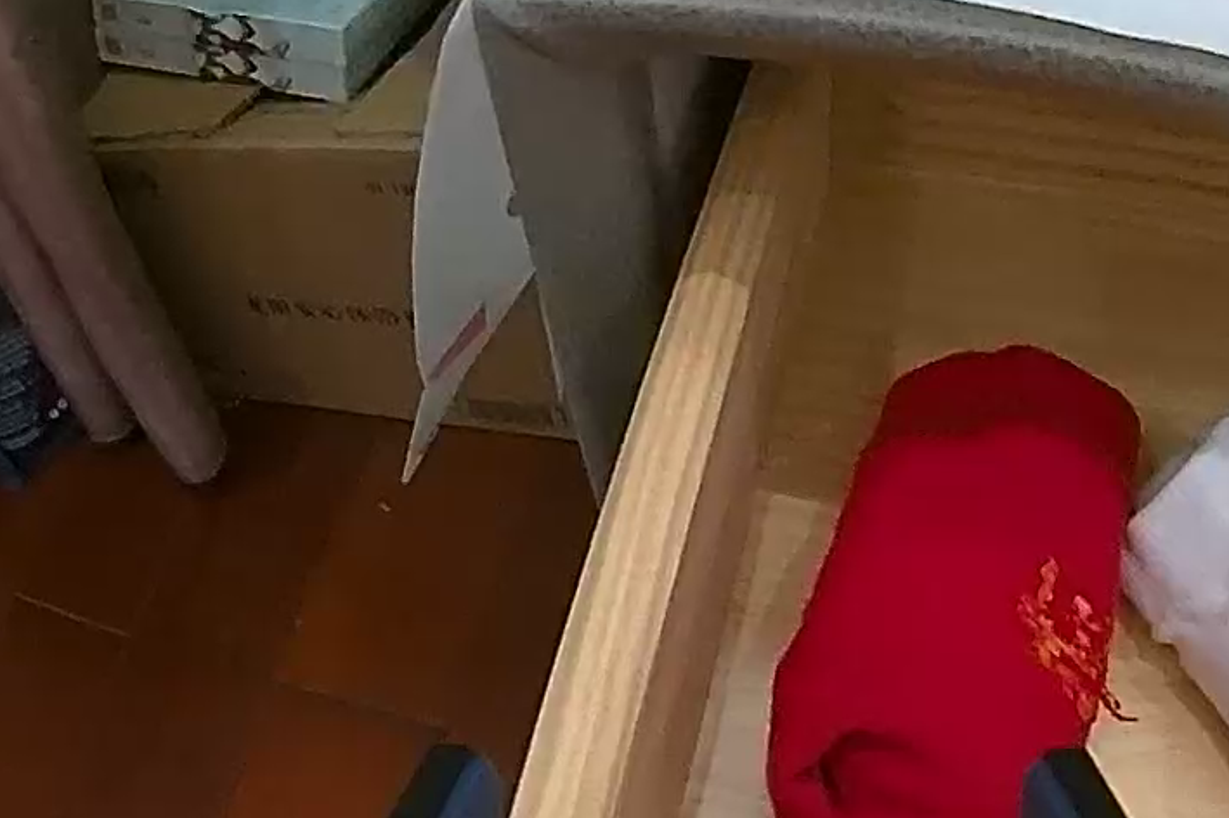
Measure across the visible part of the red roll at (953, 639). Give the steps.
True span ≈ 6.2 cm
Opposite edges: (813, 585), (1105, 699)
Apparent span = √((1105 - 813)² + (699 - 585)²) = 313 px
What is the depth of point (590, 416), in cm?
25.5
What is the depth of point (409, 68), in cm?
51.2
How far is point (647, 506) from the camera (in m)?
0.17
